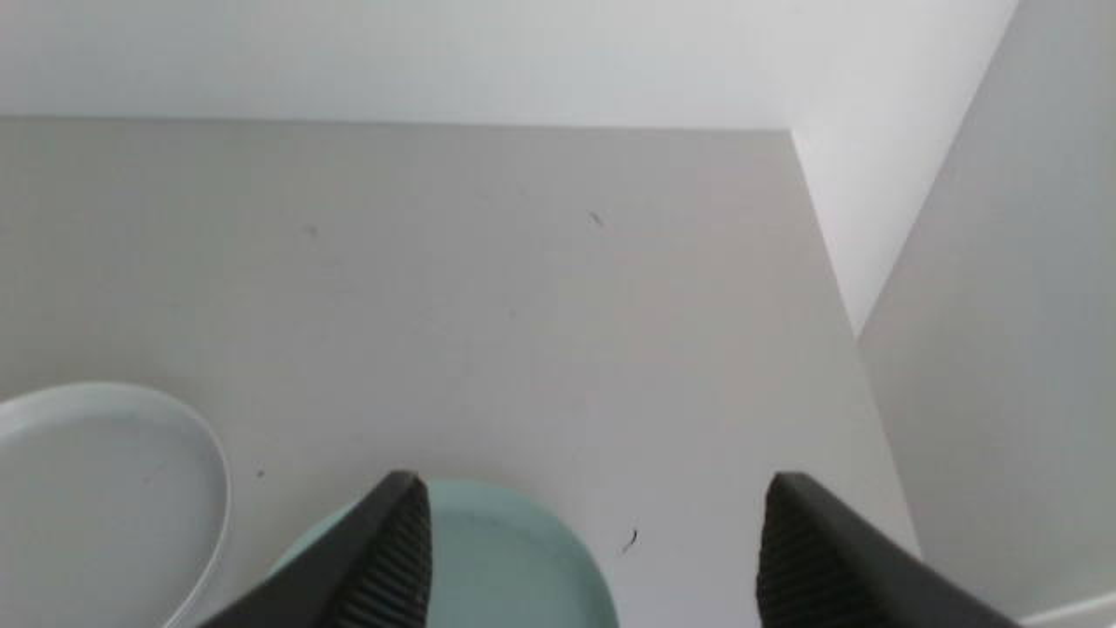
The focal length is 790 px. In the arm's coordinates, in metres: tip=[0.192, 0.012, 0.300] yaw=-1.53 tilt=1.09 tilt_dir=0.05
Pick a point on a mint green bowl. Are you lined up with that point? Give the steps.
Mint green bowl: at (471, 559)
Where the gripper would land if it went straight down: below the image
Gap right in the image ≈ -0.058 m
Gap up in the image ≈ 0.133 m
Image right, in the arm's axes = (cos(yaw), sin(yaw)) = (cos(-1.53), sin(-1.53)) = (0.041, -0.999)
Image up, in the arm's axes = (-sin(yaw), cos(yaw)) = (0.999, 0.041)
Move = gap right × image right + gap up × image up = -0.058 × (0.041, -0.999) + 0.133 × (0.999, 0.041) = (0.130, 0.063) m
New position = tip + move = (0.192, 0.012) + (0.130, 0.063) = (0.322, 0.075) m
Distance to move = √(0.130² + 0.063²) = 0.144 m
Lined up (within 0.02 m)? 0.144 ≥ 0.02, so no
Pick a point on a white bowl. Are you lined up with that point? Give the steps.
White bowl: at (105, 498)
Where the gripper would land if it went straight down: below the image
Gap right in the image ≈ -0.265 m
Gap up in the image ≈ 0.164 m
Image right, in the arm's axes = (cos(yaw), sin(yaw)) = (cos(-1.53), sin(-1.53)) = (0.041, -0.999)
Image up, in the arm's axes = (-sin(yaw), cos(yaw)) = (0.999, 0.041)
Move = gap right × image right + gap up × image up = -0.265 × (0.041, -0.999) + 0.164 × (0.999, 0.041) = (0.153, 0.271) m
New position = tip + move = (0.192, 0.012) + (0.153, 0.271) = (0.345, 0.283) m
Distance to move = √(0.153² + 0.271²) = 0.311 m
Lined up (within 0.02 m)? 0.311 ≥ 0.02, so no
